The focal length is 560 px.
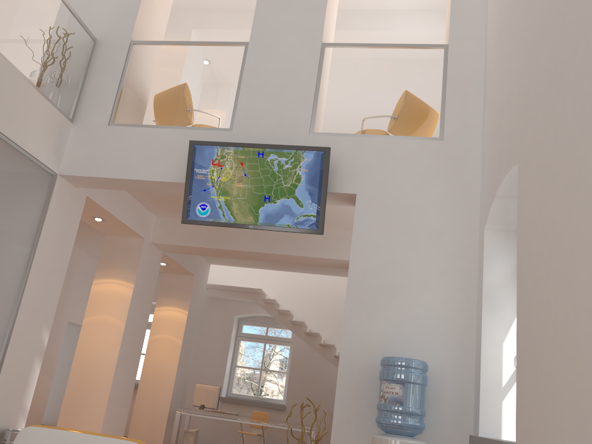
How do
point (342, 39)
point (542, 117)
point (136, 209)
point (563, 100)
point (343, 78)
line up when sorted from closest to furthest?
point (563, 100) → point (542, 117) → point (343, 78) → point (136, 209) → point (342, 39)

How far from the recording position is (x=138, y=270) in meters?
7.84

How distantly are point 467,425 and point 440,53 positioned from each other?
3552 mm

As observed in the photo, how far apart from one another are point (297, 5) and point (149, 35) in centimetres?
191

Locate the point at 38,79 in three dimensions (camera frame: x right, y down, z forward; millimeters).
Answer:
(-2540, -1403, 5473)

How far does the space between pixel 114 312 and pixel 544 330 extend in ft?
20.7

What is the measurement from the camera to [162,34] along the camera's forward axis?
7.11 m

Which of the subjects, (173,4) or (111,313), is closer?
(111,313)

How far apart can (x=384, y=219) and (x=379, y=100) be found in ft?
4.16

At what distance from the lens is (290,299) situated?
11599 millimetres

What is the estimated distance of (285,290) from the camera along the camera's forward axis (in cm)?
1168

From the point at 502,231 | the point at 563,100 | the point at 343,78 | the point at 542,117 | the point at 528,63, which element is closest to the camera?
the point at 563,100

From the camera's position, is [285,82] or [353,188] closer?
[353,188]

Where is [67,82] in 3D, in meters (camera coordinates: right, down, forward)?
(-2.44, -1.49, 5.93)

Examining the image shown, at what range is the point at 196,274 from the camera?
10.1 m

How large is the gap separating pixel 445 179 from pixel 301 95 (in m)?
1.70

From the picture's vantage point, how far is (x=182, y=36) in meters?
9.07

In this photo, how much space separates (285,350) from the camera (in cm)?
1337

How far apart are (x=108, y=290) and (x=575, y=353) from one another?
680cm

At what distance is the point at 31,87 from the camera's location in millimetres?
5363

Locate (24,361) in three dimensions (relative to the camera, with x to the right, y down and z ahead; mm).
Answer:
(-2713, 1394, 5575)

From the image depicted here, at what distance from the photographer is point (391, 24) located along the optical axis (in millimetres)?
8521

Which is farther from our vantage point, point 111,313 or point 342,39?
point 342,39
